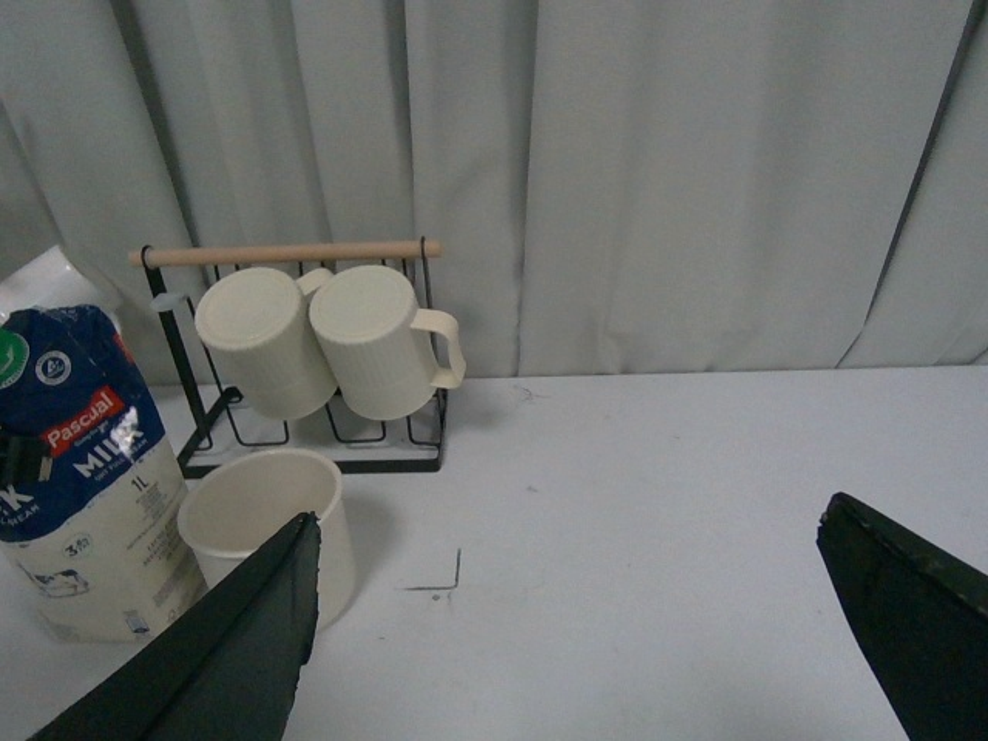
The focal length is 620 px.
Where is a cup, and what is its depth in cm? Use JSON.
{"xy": [372, 328], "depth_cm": 41.9}
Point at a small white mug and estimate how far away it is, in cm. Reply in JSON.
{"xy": [252, 324], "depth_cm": 42.0}
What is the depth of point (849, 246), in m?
0.55
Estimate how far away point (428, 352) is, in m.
0.47
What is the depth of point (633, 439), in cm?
55.3
